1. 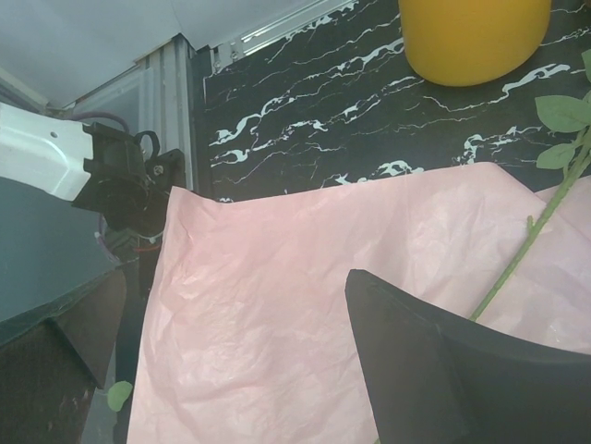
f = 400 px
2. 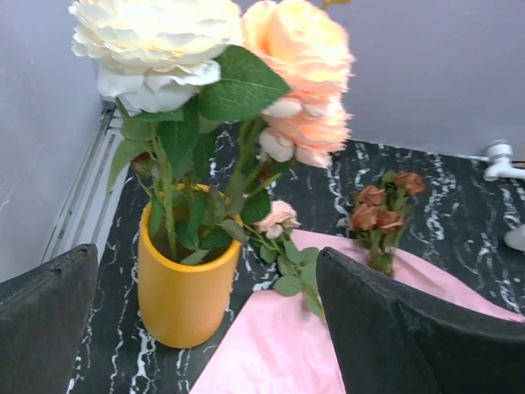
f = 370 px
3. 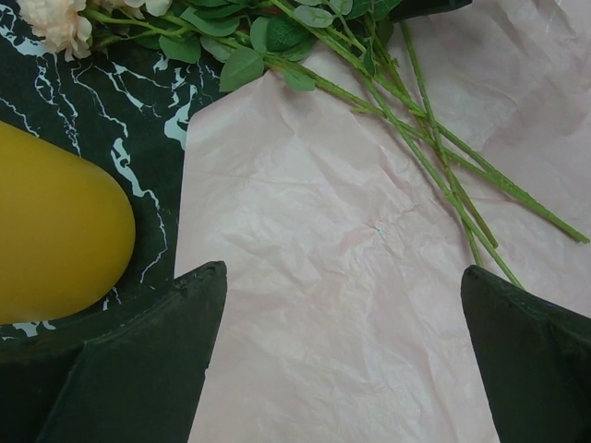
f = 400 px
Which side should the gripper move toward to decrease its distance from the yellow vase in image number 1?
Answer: right
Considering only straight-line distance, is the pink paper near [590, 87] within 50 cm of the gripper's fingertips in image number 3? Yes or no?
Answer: yes
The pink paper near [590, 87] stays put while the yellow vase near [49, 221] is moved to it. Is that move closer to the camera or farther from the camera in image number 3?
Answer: farther
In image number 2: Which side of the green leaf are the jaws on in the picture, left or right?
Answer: left
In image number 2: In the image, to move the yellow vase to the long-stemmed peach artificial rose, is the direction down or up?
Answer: up
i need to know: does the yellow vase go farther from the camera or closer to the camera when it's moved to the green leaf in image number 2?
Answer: closer
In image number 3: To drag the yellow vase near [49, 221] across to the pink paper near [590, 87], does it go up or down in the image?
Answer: up
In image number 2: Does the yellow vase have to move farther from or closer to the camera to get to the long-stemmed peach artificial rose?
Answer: closer
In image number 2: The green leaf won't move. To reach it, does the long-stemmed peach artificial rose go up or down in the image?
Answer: down
